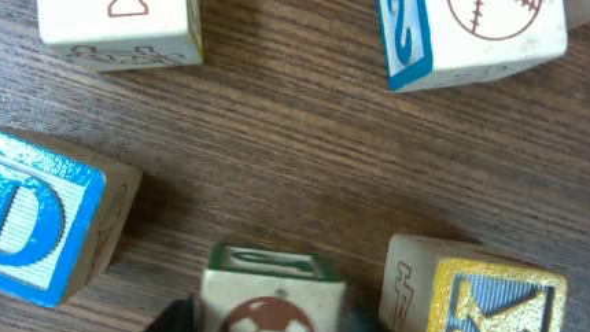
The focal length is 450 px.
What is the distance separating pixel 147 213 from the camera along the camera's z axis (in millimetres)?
119

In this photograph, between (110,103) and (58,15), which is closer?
(58,15)

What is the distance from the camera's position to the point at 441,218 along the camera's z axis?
12.9 centimetres

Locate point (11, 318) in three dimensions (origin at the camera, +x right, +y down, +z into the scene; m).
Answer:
(-0.077, 0.041, 0.116)

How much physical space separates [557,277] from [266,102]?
81mm

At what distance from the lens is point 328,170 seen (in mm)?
125

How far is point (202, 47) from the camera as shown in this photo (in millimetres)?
120

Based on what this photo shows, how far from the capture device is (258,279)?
88mm

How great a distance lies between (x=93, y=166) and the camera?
0.091 m

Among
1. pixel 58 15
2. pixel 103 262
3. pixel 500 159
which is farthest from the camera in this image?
pixel 500 159

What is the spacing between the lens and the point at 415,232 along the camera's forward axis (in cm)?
12.8

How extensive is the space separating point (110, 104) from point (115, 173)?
0.098ft

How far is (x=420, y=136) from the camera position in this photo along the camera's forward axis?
128 mm

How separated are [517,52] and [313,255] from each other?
6.8 cm

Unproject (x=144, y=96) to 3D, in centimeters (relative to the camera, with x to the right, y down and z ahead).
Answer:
(-4.1, -1.9, 11.9)

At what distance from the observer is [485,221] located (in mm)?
131

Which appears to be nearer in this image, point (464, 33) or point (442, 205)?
point (464, 33)

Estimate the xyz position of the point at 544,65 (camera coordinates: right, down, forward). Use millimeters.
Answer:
(72, -29, 133)

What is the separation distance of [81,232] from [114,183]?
0.013 m

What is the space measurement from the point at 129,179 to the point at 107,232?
14 mm

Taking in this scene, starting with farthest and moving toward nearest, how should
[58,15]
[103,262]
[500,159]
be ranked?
1. [500,159]
2. [103,262]
3. [58,15]

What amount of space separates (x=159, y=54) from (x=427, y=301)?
8.2 centimetres
